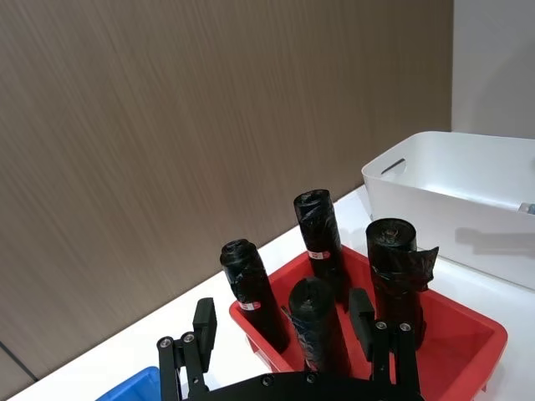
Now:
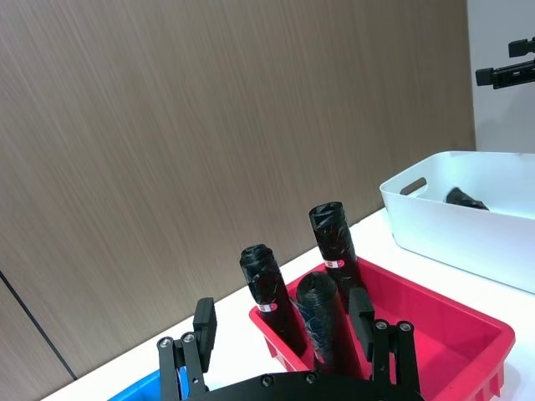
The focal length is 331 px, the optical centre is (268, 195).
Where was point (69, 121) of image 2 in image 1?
[6, 93]
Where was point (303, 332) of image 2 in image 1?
[285, 328]
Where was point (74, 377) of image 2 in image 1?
[35, 378]
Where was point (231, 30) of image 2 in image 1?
out of view
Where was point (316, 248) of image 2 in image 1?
[296, 232]
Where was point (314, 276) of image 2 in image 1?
[308, 283]
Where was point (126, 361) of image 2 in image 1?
[94, 358]
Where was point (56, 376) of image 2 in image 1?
[13, 379]
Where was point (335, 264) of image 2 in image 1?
[320, 255]
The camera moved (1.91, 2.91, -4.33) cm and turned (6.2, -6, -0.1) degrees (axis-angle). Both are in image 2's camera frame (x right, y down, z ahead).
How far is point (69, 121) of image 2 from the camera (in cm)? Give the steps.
In image 1: (6, 93)
Lens distortion: small
With the camera's turn undone = (6, 93) rotated by (-6.2, 6, 0.1) degrees = (64, 136)
Disparity in y = 136 - 121 = 15 px
Pixels from centre = 136 - 195 = -59 px
Depth = (focal length × move down - pixels from centre × move ahead) / disparity = (331 × 2.91 - (-59) × (-4.33)) / 15 = (963.21 - 255.47) / 15 = 707.74 / 15 = 47.2 cm
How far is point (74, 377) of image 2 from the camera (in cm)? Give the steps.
In image 1: (35, 378)
Lens distortion: small
With the camera's turn undone = (35, 378) rotated by (-6.2, 6, 0.1) degrees = (70, 413)
Disparity in y = 413 - 377 = 36 px
Pixels from centre = 413 - 195 = 218 px
Depth = (focal length × move down - pixels from centre × move ahead) / disparity = (331 × 2.91 - 218 × (-4.33)) / 36 = (963.21 - (-943.94)) / 36 = 1907.15 / 36 = 53.0 cm
